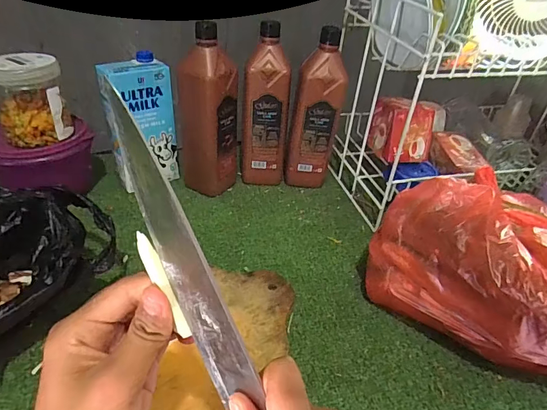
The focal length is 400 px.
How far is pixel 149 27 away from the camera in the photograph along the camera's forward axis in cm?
124.6

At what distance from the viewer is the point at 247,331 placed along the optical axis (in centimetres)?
44.3

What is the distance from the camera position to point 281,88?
24.58 inches

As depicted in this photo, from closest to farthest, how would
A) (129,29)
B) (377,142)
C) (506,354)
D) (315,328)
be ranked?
(506,354)
(315,328)
(377,142)
(129,29)

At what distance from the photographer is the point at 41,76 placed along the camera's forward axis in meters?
0.525

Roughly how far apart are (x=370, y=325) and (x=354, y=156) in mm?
332

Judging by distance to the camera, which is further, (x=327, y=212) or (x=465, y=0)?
(x=327, y=212)

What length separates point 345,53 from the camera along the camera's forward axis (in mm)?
700

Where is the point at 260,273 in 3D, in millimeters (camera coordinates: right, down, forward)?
(-17, 89, 518)

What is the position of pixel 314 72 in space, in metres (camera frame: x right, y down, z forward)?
(0.062, -0.201, 0.600)

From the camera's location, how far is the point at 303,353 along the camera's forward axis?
447mm

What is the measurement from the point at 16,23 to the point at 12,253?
905 mm

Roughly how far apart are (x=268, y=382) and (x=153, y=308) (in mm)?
70

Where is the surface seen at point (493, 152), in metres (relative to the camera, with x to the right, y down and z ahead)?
(0.374, -0.089, 0.674)

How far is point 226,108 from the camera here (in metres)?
0.610

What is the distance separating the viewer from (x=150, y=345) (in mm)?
209

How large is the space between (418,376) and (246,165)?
424mm

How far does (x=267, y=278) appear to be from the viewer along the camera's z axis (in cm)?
50.9

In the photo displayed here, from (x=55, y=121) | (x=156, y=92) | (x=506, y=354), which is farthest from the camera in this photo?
(x=156, y=92)

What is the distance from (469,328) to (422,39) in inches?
14.14

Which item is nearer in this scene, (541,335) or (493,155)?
(541,335)

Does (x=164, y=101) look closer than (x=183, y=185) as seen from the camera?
Yes

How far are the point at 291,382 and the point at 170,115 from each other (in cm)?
53.9
